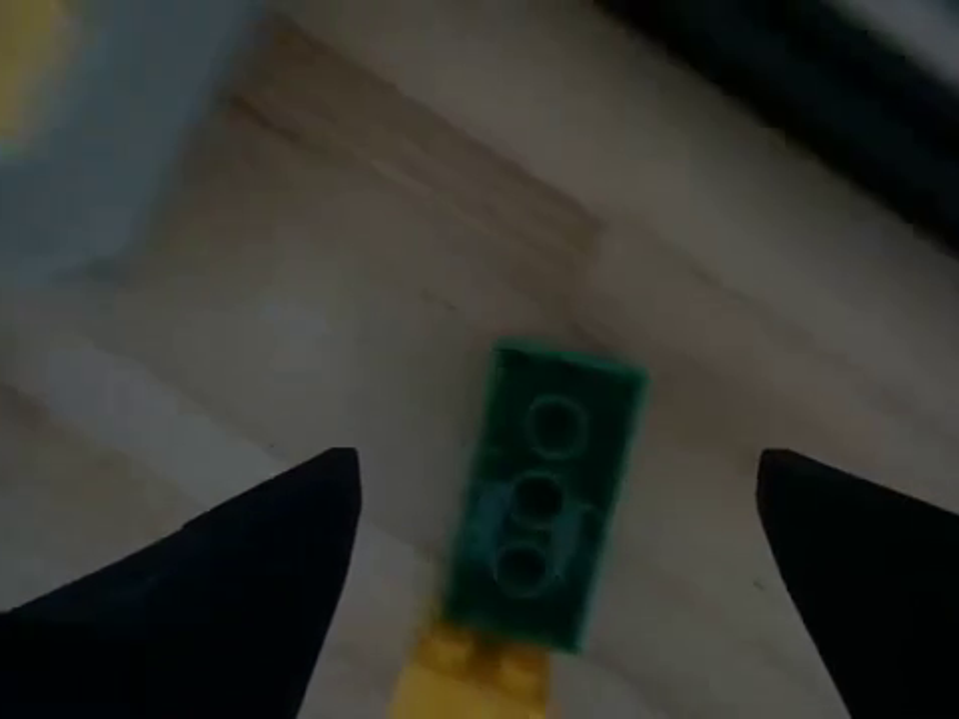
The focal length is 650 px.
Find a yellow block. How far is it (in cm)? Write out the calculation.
Pixel: (476, 672)
Opposite edges: (404, 669), (550, 669)
Size in pixels = 550 - 404 = 146 px
Real size ≈ 3.2 cm
Distance from the camera = focal length * real size / size in pixels = 650 * 3.2 / 146 = 14.2 cm
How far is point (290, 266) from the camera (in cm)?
16.1
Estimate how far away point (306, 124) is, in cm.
15.8
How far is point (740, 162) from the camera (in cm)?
15.3
